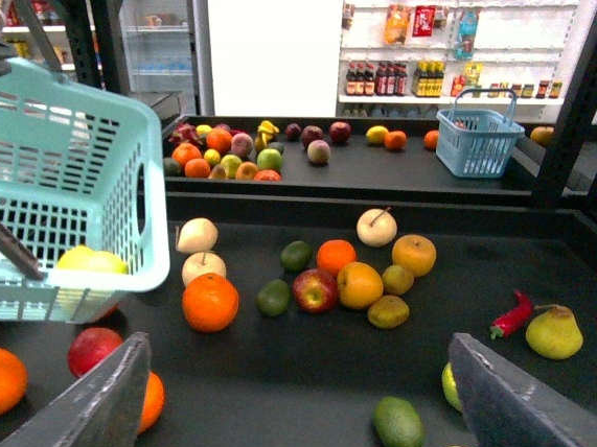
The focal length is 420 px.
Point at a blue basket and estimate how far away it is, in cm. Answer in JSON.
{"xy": [478, 141], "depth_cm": 134.0}
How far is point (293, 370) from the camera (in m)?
0.646
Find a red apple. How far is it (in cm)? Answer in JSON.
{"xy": [315, 288], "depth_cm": 73.1}
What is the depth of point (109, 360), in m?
0.087
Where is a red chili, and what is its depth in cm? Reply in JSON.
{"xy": [513, 312], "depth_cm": 73.5}
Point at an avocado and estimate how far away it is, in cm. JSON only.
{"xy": [398, 424], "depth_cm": 51.3}
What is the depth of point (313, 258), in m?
0.933
